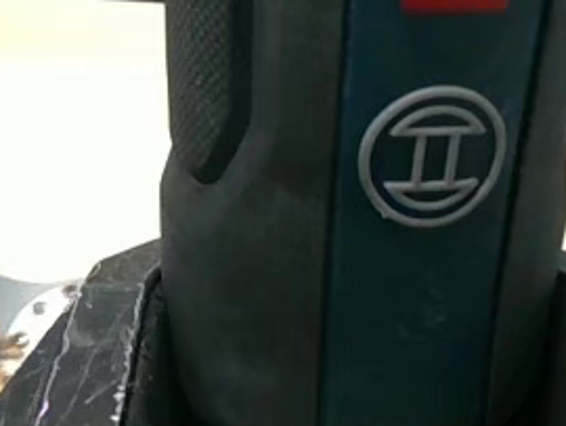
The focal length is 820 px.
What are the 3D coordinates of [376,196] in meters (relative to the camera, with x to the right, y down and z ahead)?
(0.007, -0.001, 0.064)

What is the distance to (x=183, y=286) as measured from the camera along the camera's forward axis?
74mm

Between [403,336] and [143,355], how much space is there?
2.2 cm

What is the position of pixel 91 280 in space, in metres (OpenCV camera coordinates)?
(-0.018, 0.006, 0.080)

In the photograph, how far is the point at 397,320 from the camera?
0.07 metres

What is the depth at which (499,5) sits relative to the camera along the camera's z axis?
6.0cm

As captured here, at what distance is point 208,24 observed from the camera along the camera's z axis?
0.06 meters

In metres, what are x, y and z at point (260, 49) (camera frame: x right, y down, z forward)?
(-0.002, -0.012, 0.061)

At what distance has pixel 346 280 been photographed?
0.07 metres

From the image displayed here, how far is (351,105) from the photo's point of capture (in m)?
0.06

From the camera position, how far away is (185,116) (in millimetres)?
67

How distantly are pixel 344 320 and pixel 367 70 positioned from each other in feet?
0.07

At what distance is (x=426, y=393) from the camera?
0.07 m

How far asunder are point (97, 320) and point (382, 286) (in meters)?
0.03

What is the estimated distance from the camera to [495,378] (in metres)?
0.07

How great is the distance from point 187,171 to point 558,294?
0.04 metres
